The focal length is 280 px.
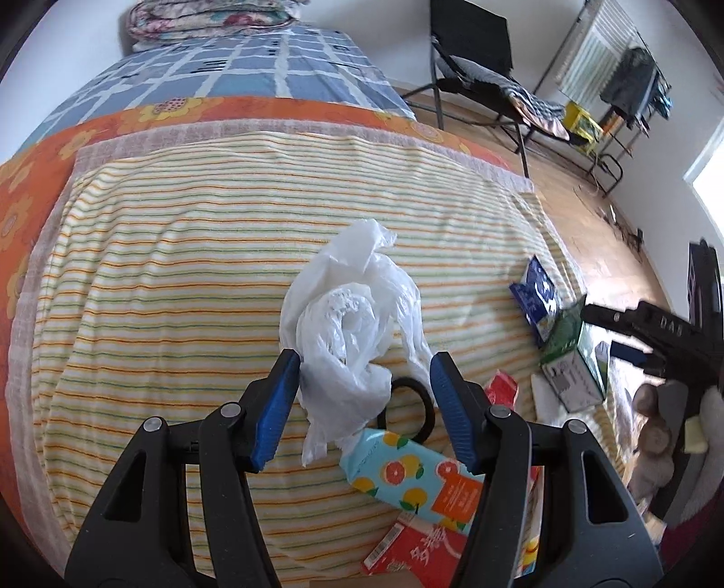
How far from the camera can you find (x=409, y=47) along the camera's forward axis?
3.860 feet

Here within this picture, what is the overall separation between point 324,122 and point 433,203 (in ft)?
0.509

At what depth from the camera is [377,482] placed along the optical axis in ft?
0.368

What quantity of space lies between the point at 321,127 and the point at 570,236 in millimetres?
1351

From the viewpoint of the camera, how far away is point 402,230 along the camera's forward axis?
0.224m

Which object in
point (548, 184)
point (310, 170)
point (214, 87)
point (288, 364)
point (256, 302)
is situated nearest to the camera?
point (288, 364)

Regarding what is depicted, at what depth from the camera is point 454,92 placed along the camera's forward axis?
80.1 centimetres

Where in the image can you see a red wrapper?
[411,556]

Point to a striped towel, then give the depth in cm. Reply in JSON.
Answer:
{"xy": [181, 270], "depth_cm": 15.0}

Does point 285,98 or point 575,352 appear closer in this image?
point 575,352

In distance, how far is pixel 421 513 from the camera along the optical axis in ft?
0.326

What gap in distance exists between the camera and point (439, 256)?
0.224m

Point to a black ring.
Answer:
(416, 407)

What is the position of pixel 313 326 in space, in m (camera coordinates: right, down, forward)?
(-0.020, 0.017, 0.109)

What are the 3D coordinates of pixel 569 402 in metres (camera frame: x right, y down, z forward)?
(0.174, 0.100, 0.169)

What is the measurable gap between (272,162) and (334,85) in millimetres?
367

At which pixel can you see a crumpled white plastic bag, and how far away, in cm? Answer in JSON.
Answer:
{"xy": [348, 325], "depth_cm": 11.2}

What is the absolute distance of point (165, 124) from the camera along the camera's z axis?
0.233 meters

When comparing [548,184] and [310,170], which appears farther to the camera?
[548,184]

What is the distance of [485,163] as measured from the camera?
36.4cm

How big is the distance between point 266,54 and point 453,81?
2.133ft
